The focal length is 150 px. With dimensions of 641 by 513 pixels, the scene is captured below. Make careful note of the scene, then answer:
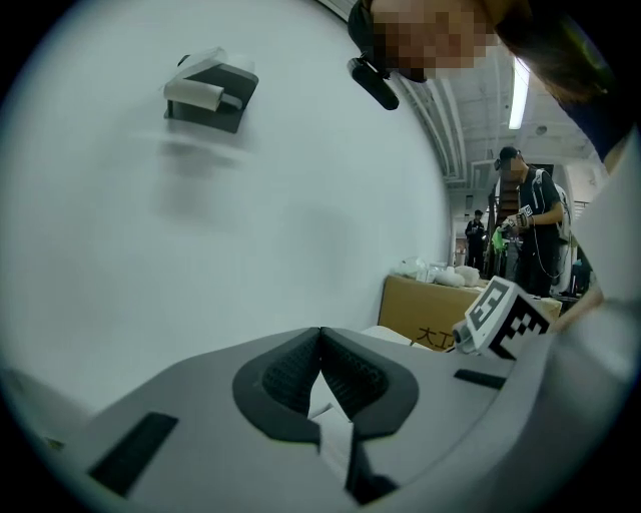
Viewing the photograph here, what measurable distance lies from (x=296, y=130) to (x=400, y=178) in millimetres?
774

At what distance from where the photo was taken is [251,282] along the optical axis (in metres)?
0.348

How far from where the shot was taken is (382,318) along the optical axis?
2.543 feet

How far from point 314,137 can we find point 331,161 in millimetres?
99

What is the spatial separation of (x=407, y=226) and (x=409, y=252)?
0.191 m

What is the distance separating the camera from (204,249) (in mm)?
275

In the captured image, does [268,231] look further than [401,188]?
No

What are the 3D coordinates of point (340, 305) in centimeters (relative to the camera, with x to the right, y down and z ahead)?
(7.0, 19.3, 56.2)

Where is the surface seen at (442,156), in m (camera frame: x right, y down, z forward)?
(2.333, -1.904, 2.155)

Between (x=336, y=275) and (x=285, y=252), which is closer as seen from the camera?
(x=285, y=252)

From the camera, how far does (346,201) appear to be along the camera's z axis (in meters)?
0.545

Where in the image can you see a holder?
[210,88]

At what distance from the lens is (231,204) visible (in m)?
0.305

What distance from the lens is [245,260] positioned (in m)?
0.336

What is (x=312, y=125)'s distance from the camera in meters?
0.420

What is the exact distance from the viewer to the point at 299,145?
0.402m

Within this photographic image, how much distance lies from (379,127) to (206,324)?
1.158m

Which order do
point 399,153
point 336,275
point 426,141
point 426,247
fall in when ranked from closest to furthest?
point 336,275
point 399,153
point 426,247
point 426,141
